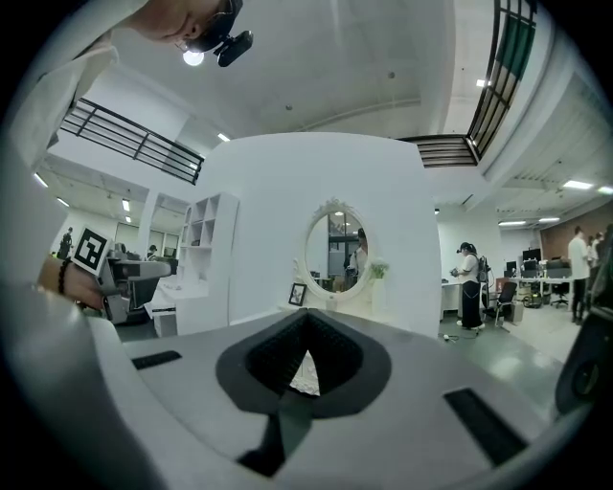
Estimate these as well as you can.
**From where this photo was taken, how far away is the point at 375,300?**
roughly 29.0 in

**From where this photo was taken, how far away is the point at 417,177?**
roughly 32.9 in

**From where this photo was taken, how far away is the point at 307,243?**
roughly 44.3 in

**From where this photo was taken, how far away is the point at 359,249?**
roughly 37.3 in

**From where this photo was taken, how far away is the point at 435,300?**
roughly 26.2 in

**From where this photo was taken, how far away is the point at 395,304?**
roughly 29.9 in

